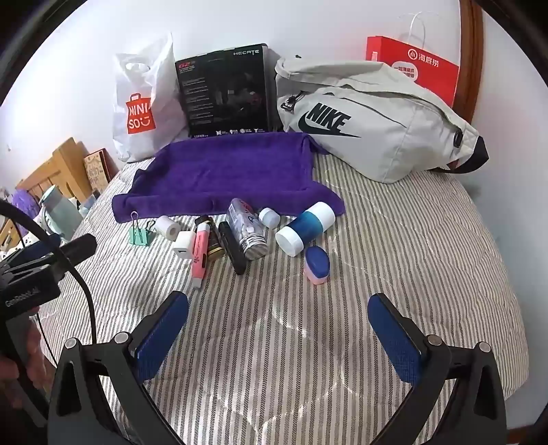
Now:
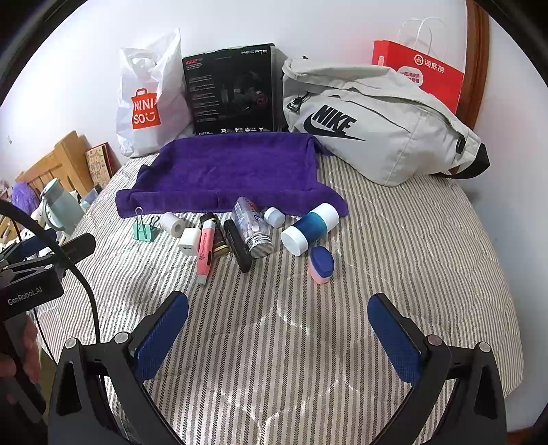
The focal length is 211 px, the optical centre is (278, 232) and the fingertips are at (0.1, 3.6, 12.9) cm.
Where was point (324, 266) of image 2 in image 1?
[319, 266]
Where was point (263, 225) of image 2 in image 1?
[257, 226]
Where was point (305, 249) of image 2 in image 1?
[301, 249]
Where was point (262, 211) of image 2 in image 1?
[257, 212]
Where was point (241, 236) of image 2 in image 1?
[236, 238]
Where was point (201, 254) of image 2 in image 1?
[196, 257]
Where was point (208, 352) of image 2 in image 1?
[204, 355]
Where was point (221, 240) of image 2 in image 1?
[216, 243]
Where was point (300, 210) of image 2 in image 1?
[295, 210]
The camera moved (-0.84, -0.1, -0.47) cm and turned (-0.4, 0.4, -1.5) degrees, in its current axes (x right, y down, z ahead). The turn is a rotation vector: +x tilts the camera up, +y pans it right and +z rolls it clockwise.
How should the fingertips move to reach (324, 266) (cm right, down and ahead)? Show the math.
In image 1: (319, 266)
Lens distortion: small
Corrected for the turn = (319, 266) rotated by (0.4, -0.4, 1.5) degrees = (317, 265)
Disparity in x = 317 - 324 = -7 px, too small to triangulate
Estimated depth ~ 21.4 cm
Right of the camera = (x - centre x) * depth / focal length = (324 - 278) * 21.4 / 211 = 4.7 cm
Down from the camera = (y - centre y) * depth / focal length = (266 - 232) * 21.4 / 211 = 3.4 cm
From the fingertips = (right, down, depth) - fingertips = (4.7, 3.4, 21.4) - (0.1, 3.6, 12.9) = (4.6, -0.2, 8.5) cm
Would the fingertips close on that exact spot? no
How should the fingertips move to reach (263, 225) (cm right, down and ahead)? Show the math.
In image 1: (257, 226)
Lens distortion: small
Corrected for the turn = (257, 226) rotated by (0.4, -0.4, 1.5) degrees = (256, 224)
Disparity in x = 256 - 263 = -7 px, too small to triangulate
Estimated depth ~ 26.4 cm
Right of the camera = (x - centre x) * depth / focal length = (263 - 278) * 26.4 / 211 = -1.9 cm
Down from the camera = (y - centre y) * depth / focal length = (225 - 232) * 26.4 / 211 = -0.9 cm
From the fingertips = (right, down, depth) - fingertips = (-1.9, -0.9, 26.4) - (0.1, 3.6, 12.9) = (-2.0, -4.5, 13.5) cm
Would the fingertips close on that exact spot? no
